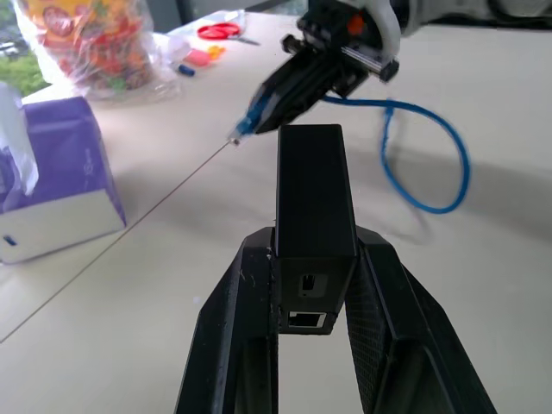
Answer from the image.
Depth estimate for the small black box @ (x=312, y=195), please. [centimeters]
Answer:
8.3 cm.
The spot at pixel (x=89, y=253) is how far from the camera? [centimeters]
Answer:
27.7 cm.
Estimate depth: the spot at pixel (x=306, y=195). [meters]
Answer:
0.083 m.
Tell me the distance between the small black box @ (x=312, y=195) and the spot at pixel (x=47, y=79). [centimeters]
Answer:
47.6 cm.
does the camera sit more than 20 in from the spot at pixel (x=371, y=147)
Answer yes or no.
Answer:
No.
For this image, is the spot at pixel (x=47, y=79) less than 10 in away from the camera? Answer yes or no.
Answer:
No.
